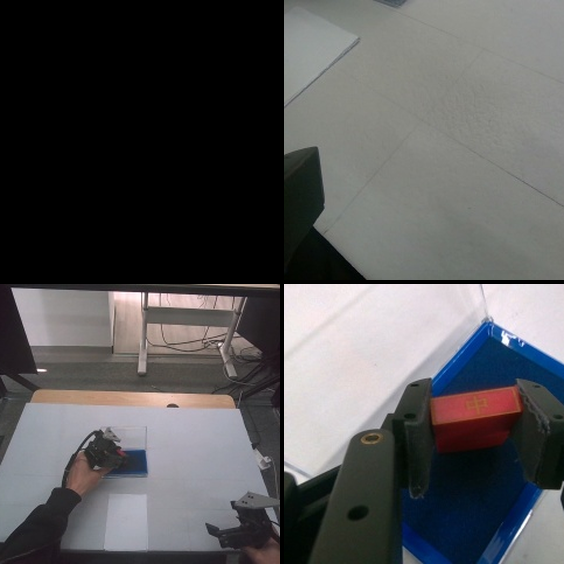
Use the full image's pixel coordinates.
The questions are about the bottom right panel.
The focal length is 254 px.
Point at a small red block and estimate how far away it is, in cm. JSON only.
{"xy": [473, 415], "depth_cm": 9.8}
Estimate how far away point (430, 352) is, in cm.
17.3
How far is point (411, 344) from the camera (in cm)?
17.6
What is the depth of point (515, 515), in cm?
12.0
